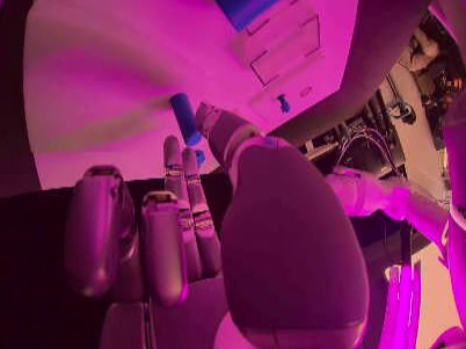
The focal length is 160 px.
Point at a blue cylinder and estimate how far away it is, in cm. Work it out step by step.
Position in the image: (181, 107)
Opposite edges: (177, 94), (195, 144)
Apparent size = sqrt((195 - 177)^2 + (144 - 94)^2) = 53 px
True size: about 4.2 cm
Distance from the camera = focal length * true size / apparent size = 160 * 4.2 / 53 = 12.7 cm
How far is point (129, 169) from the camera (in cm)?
21.3
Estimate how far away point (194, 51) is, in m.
0.10
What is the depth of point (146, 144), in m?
0.18
